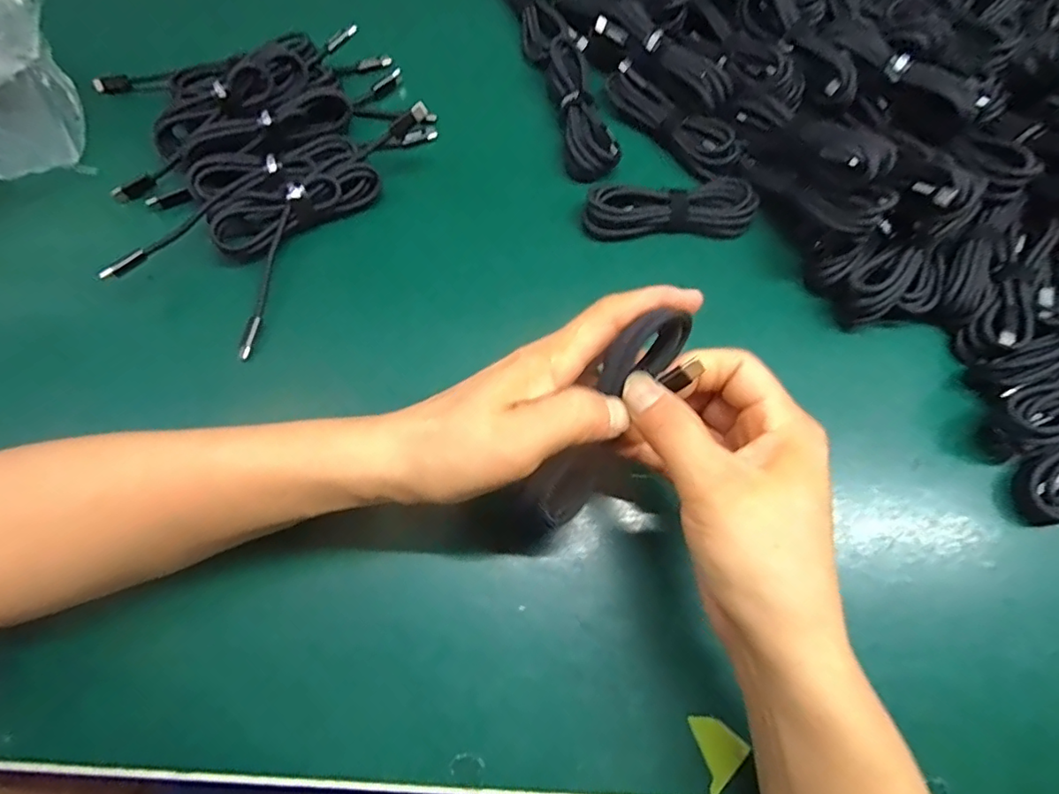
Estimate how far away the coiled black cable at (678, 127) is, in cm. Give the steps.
Edges: (607, 77), (737, 168)
Actual size: about 11.2 cm
Apparent size = sqrt((737 - 607)^2 + (168 - 77)^2) = 159 px
Focal length: about 540 px
Depth = focal length * actual size / apparent size = 540 * 11.2 / 159 = 38.0 cm
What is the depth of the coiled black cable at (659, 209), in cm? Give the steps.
Edges: (582, 210), (757, 209)
Actual size: about 11.5 cm
Apparent size = sqrt((757 - 582)^2 + (210 - 209)^2) = 175 px
Depth = focal length * actual size / apparent size = 540 * 11.5 / 175 = 35.5 cm
